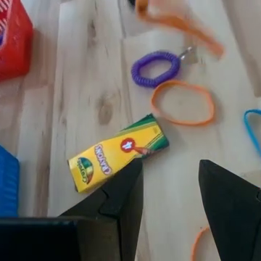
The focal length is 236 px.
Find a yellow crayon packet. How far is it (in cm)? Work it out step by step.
Location: (117, 153)
Edges: (72, 178), (160, 128)
Size in the image = √((160 − 72)² + (178 − 128)²) = 101 px
Actual size ≈ 9.7 cm
Distance from the camera = focal length × actual size / size in the image = 236 × 9.7 / 101 = 22.7 cm
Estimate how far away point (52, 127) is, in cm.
27.0
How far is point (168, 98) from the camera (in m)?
0.249
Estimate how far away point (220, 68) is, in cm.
24.8
